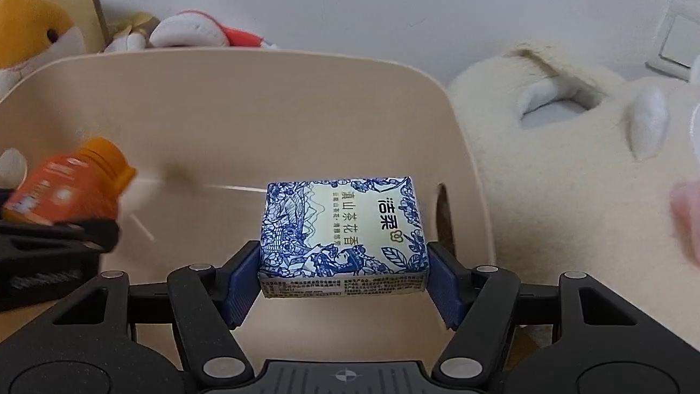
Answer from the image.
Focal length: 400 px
Question: Suppose wrapping paper unrolled sideways across the frame reached the blue-and-white tissue pack at x=344, y=236 first and the large cream plush at x=616, y=168 second. Which edge, left or right, did it start at?
Answer: Left.

Question: If the image were spun a whole turn in its own plane, would the orange bottle at x=72, y=185 lie to the right or left of the large cream plush at x=616, y=168?
Answer: Left.

Question: A gripper sweeps horizontally across the image from the right edge to the left edge. Which does it pass first, the blue-and-white tissue pack at x=344, y=236 or the orange bottle at x=72, y=185?
Answer: The blue-and-white tissue pack.

Question: If pixels are streamed from the bottom row upward, does the large cream plush at x=616, y=168 arrive before the blue-and-white tissue pack at x=344, y=236?
Answer: No.

